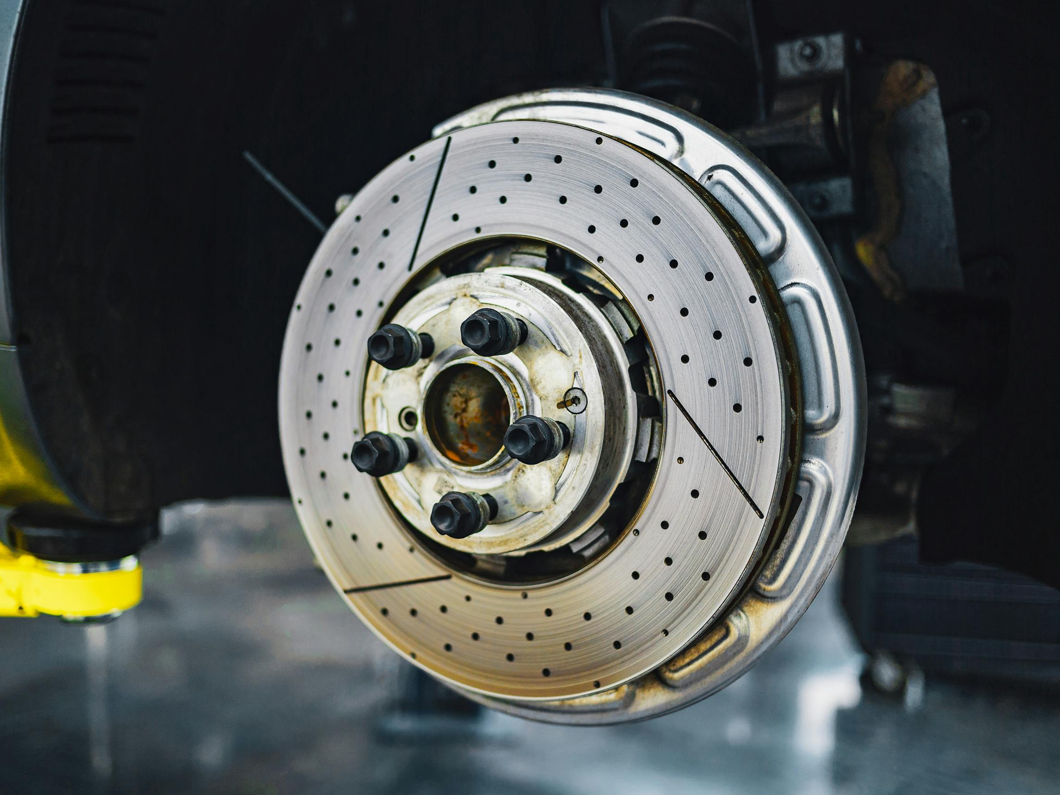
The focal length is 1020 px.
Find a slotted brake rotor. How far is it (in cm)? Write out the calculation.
Pixel: (575, 405)
Opposite edges: (537, 96), (609, 719)
Apparent size = √((609 − 537)² + (719 − 96)²) = 627 px
Physical size ≈ 38.9 cm
Distance = focal length × physical size ÷ apparent size = 1020 × 38.9 ÷ 627 = 63.3 cm
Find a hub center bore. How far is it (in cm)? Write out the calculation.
Pixel: (467, 414)
Opposite edges: (462, 363), (472, 466)
Apparent size = √((472 − 462)² + (466 − 363)²) = 103 px
Physical size ≈ 6.6 cm
Distance = focal length × physical size ÷ apparent size = 1020 × 6.6 ÷ 103 = 65.4 cm
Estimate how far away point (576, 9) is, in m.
0.863
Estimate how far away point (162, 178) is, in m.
0.852
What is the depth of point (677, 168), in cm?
61.4
